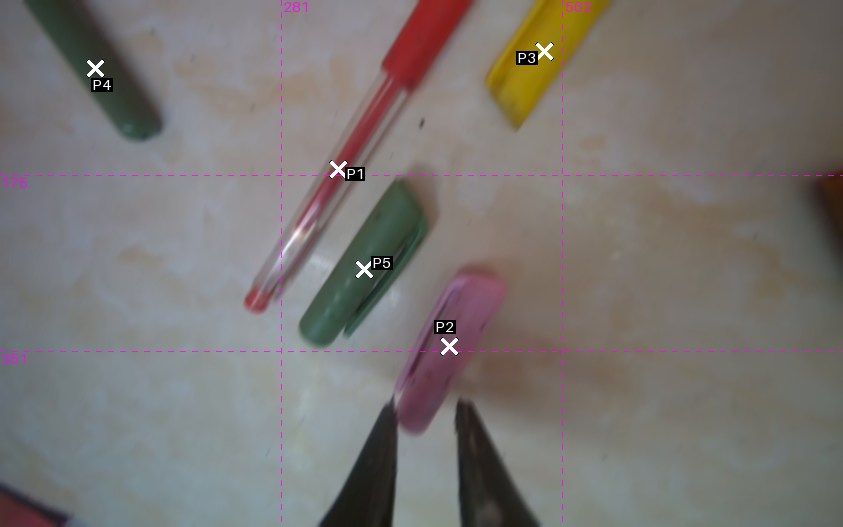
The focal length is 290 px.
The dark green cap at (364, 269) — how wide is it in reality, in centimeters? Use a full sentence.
Side to side, the width of the dark green cap at (364, 269) is about 1.8 centimetres.
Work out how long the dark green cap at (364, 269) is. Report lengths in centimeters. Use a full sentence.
The estimate for the length of the dark green cap at (364, 269) is 5.7 centimetres.
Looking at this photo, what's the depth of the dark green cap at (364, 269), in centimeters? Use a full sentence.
The estimated depth of the dark green cap at (364, 269) from the camera is 8.8 centimetres.
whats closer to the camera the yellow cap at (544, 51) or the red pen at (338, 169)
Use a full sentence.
For the yellow cap at (544, 51) versus the red pen at (338, 169), closer to the camera is the yellow cap.
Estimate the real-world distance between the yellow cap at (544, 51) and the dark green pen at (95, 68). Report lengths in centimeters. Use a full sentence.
The distance separating the yellow cap at (544, 51) and the dark green pen at (95, 68) is roughly 12.8 centimetres.
